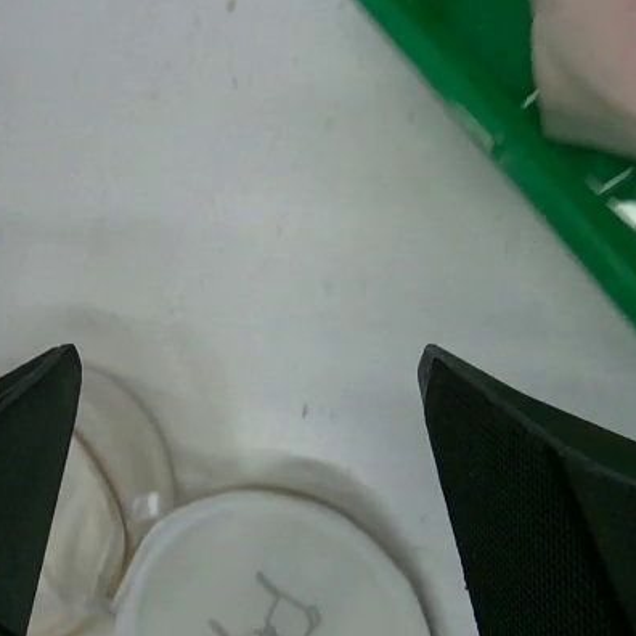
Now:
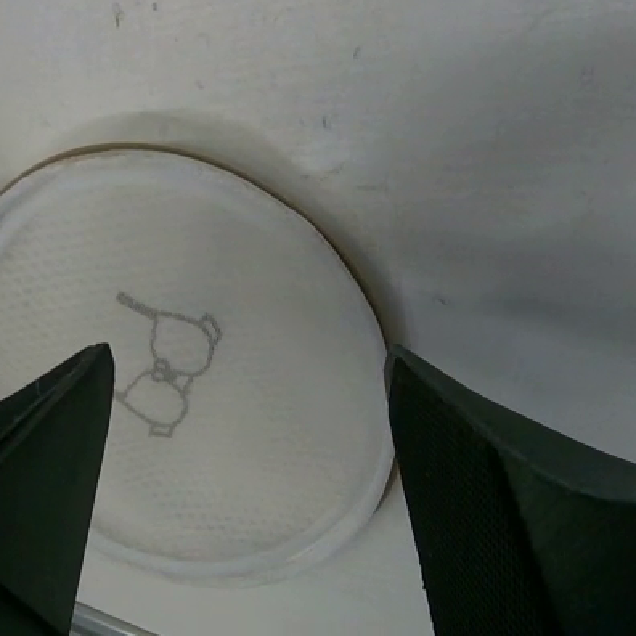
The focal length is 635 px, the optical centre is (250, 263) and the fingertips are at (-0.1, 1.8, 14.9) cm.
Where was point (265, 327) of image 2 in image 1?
[354, 627]
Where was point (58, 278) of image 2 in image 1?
[216, 555]
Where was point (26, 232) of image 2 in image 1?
[205, 522]
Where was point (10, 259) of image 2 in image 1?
[189, 536]
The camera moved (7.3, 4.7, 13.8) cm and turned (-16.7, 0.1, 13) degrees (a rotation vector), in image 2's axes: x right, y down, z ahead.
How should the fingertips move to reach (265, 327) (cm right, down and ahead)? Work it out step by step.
In image 1: (354, 627)
Lens distortion: small
Without the rotation = (354, 627) rotated by (16.7, -0.1, -13) degrees = (393, 384)
Shift in x = 393 − 265 = 128 px
Pixels from centre = 393 − 250 = 143 px
Depth = (focal length × move right − pixels from centre × move ahead) / shift = (635 × 7.3 − 143 × 13.8) / 128 = (4635.5 − 1973.4) / 128 = 2662.1 / 128 = 20.8 cm
Right of the camera = (x − centre x) × depth / focal length = (265 − 250) × 20.8 / 635 = 0.5 cm
Down from the camera = (y − centre y) × depth / focal length = (327 − 263) × 20.8 / 635 = 2.1 cm
From the fingertips = (right, down, depth) − fingertips = (0.5, 2.1, 20.8) − (-0.1, 1.8, 14.9) = (0.6, 0.3, 5.9) cm
Would closing now pinch that exact spot? no
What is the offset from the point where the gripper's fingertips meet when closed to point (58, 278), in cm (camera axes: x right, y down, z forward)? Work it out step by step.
In image 1: (216, 555)
Lens distortion: small
Without the rotation = (216, 555) rotated by (16.7, -0.1, -13) degrees = (259, 354)
Shift in x = 259 − 58 = 201 px
Pixels from centre = 259 − 250 = 9 px
Depth = (focal length × move right − pixels from centre × move ahead) / shift = (635 × 7.3 − 9 × 13.8) / 201 = (4635.5 − 124.2) / 201 = 4511.3 / 201 = 22.4 cm
Right of the camera = (x − centre x) × depth / focal length = (58 − 250) × 22.4 / 635 = -6.8 cm
Down from the camera = (y − centre y) × depth / focal length = (278 − 263) × 22.4 / 635 = 0.5 cm
From the fingertips = (right, down, depth) − fingertips = (-6.8, 0.5, 22.4) − (-0.1, 1.8, 14.9) = (-6.7, -1.3, 7.5) cm
Would closing now pinch that exact spot? no
